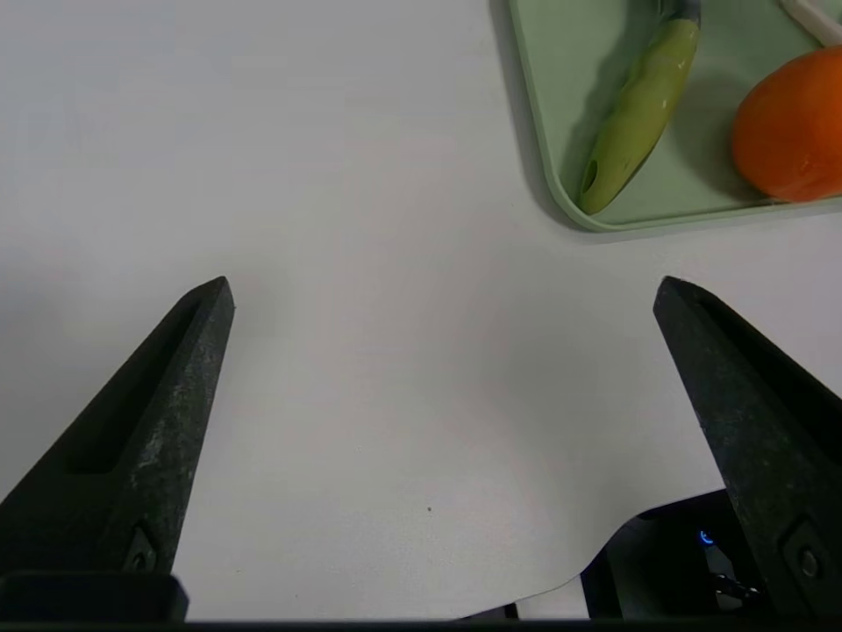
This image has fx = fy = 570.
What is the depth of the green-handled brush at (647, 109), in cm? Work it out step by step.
Real size ≈ 2.7 cm
Edge pixels: (619, 95), (668, 119)
Size in pixels = √((668 - 619)² + (119 - 95)²) = 55 px
Distance = focal length · real size / size in pixels = 570 · 2.7 / 55 = 28.0 cm
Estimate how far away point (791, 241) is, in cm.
32.8
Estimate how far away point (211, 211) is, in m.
0.26
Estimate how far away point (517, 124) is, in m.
0.30
